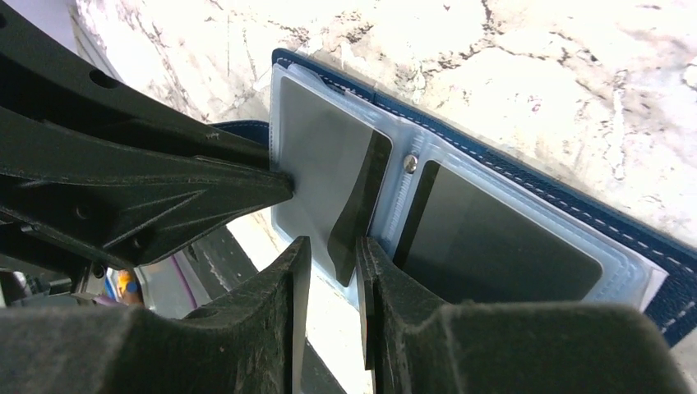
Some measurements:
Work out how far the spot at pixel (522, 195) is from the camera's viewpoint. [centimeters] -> Close to 9.5 cm.
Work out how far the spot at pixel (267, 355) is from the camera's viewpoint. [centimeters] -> Close to 6.7 cm.
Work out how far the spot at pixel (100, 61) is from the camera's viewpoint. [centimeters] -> Close to 44.6 cm.
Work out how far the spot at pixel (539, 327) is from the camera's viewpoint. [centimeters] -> Close to 3.3 cm.
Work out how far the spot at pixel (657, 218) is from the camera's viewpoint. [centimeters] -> Close to 7.9 cm.
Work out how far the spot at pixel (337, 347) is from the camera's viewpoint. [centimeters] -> Close to 20.7 cm.
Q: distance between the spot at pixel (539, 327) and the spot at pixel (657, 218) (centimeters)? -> Close to 6.9 cm.
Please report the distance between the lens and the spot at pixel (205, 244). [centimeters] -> Maybe 33.0 cm.
